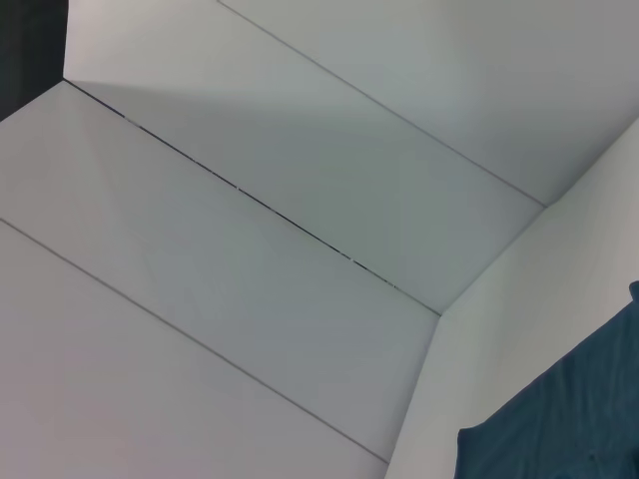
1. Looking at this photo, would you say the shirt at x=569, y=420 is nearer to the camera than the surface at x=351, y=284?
yes
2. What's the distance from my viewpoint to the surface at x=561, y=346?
approximately 76.8 cm
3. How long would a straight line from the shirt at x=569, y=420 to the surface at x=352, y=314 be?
approximately 75.4 cm
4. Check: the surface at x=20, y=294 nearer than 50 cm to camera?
no
